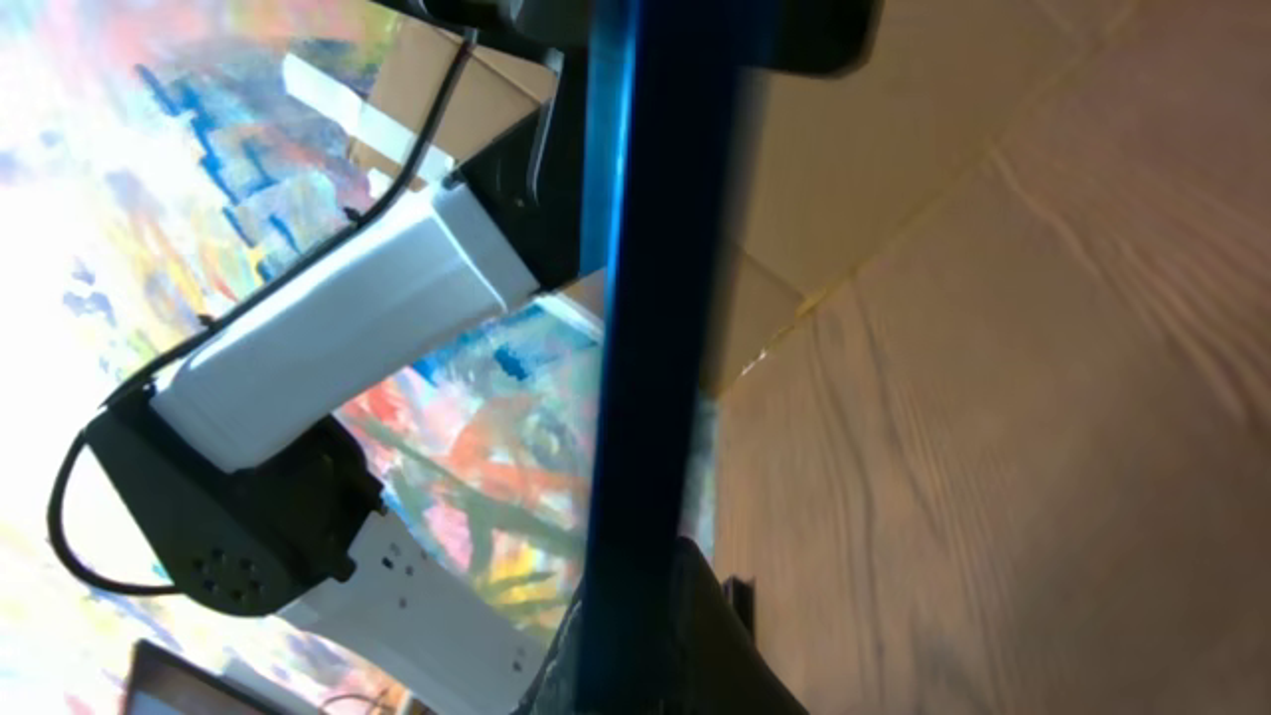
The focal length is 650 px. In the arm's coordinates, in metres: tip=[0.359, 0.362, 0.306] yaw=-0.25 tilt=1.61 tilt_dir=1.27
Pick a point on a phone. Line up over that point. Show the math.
Phone: pixel (646, 298)
Where the gripper would land: below the picture
Offset right in the picture ≈ 0.043 m
Offset up in the picture ≈ -0.027 m (measured in the arm's xy plane; from this camera angle, the point appears above the landing spot)
Picture right, in the arm's axes = (cos(yaw), sin(yaw)) = (cos(-0.25), sin(-0.25)) = (0.969, -0.247)
Picture up, in the arm's axes = (-sin(yaw), cos(yaw)) = (0.247, 0.969)
Move = offset right × picture right + offset up × picture up = 0.043 × (0.969, -0.247) + (-0.027) × (0.247, 0.969) = (0.035, -0.037) m
Goal = tip + move = (0.359, 0.362) + (0.035, -0.037) = (0.394, 0.325) m
Length of the move = √(0.035² + (-0.037)²) = 0.051 m
Lined up already (within 0.02 m)? 0.051 ≥ 0.02, so no
